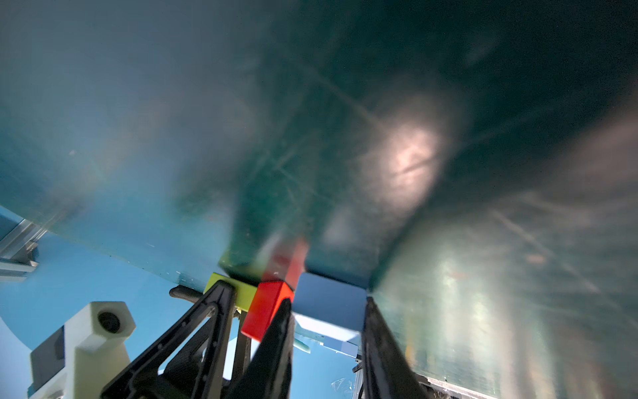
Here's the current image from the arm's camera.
Input: Would you say the spot at pixel <410, 206> lies more than 30 mm from where the camera is?
Output: Yes.
Input: Would you say the red wedge at <267, 308> lies more than 200 mm from where the camera is?
Output: No.
Input: Would you say the spot at pixel <392, 89> lies more than 50 mm from where the camera is?
Output: No.
Input: Would you say the light blue block at <330, 303> lies more than 200 mm from where the camera is?
Output: No.
Input: Would you say the spot at pixel <565, 385> lies more than 200 mm from where the camera is?
Output: No.
Input: Would you say the spot at pixel <230, 235> lies more than 69 mm from where the camera is?
Output: Yes.
